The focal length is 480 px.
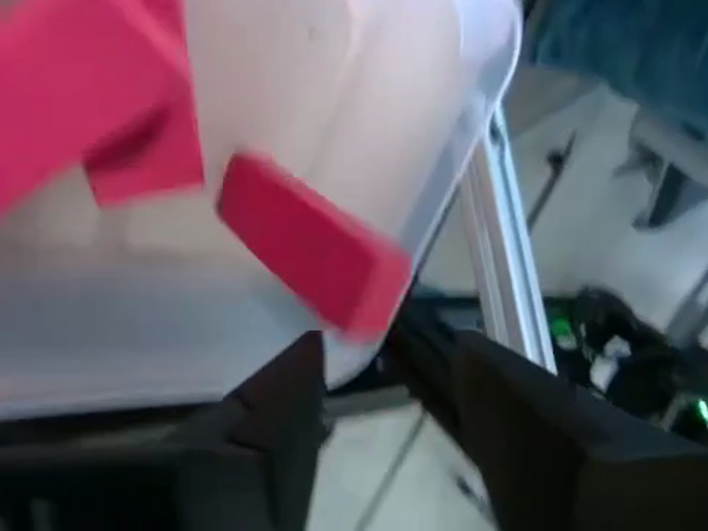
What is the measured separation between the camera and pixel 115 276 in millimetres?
164

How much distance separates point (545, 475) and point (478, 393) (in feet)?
0.08

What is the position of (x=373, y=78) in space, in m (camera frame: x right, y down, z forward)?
(0.008, -0.073, 0.188)

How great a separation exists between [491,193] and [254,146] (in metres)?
0.11

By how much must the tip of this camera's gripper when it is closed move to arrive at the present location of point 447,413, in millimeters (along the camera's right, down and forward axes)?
(31, 42, 92)

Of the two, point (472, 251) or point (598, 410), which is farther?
point (472, 251)

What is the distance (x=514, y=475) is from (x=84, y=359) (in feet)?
0.43

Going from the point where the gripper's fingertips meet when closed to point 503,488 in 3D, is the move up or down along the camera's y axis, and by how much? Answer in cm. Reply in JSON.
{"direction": "down", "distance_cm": 1.8}

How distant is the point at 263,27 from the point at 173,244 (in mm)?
81

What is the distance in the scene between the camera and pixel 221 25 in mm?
148

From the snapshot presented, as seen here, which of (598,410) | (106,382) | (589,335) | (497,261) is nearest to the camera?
(598,410)

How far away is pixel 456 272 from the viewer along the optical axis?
0.744 ft

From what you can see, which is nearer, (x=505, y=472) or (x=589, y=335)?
(x=505, y=472)

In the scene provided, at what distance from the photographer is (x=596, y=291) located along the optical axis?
16.30 inches

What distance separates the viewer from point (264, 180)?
0.15m

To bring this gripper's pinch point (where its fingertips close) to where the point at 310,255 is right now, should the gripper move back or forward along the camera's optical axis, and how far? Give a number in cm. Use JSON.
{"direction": "forward", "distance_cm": 2.6}

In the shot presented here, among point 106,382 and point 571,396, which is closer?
point 571,396

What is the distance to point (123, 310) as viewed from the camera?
0.16 m

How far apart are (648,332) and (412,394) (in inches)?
10.73

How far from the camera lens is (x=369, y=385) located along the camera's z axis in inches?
9.02

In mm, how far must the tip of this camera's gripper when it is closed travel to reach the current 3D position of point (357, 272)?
24

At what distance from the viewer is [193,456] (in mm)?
38

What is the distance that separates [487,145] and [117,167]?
0.16 m

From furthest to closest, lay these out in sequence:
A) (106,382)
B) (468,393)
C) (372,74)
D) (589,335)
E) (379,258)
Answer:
(589,335) > (372,74) > (106,382) > (379,258) > (468,393)

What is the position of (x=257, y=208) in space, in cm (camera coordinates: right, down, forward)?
(-3.1, -1.8, 15.3)

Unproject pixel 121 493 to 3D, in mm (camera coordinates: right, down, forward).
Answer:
(-18, 17, 36)

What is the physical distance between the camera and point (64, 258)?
6.04 inches
